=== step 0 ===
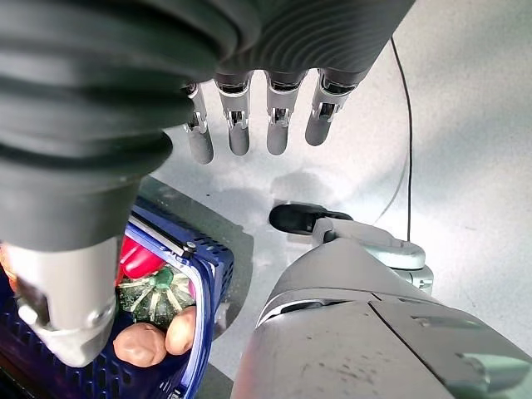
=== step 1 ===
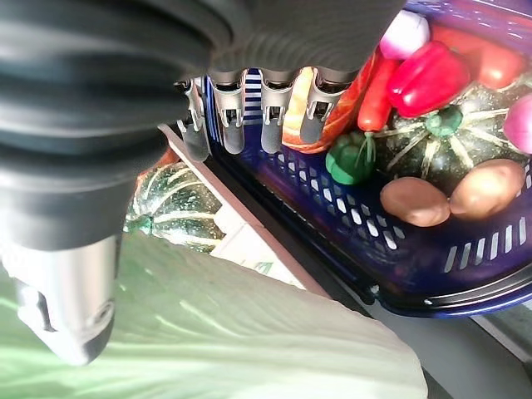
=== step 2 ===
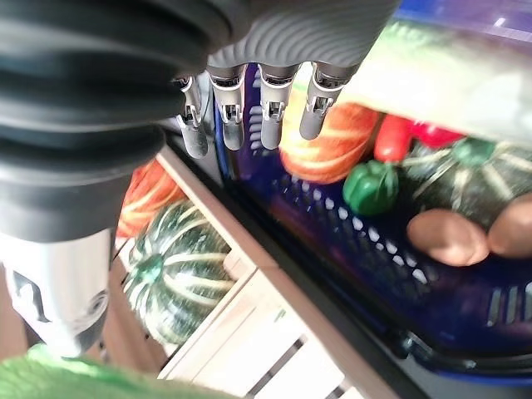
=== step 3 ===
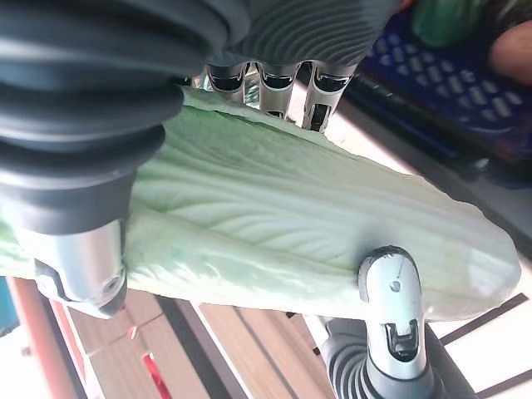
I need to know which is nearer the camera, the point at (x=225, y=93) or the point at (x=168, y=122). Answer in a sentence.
It's the point at (x=168, y=122).
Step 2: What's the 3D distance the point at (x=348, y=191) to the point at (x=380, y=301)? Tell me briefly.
approx 16.6cm
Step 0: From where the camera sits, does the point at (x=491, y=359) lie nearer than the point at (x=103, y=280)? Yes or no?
no
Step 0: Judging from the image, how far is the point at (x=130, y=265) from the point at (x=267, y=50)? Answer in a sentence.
It's about 47.2cm.
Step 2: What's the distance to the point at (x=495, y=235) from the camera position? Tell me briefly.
Approximately 32.5cm.
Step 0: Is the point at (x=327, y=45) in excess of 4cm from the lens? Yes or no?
yes
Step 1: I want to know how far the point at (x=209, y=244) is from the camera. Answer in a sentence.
The depth is 36.7cm.
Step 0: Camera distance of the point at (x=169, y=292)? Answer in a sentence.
I'd estimate 49.9cm.
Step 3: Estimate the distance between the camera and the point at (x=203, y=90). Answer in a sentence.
It's roughly 10.4cm from the lens.
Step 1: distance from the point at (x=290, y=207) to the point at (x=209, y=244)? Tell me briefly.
Best guess: 13.2cm.
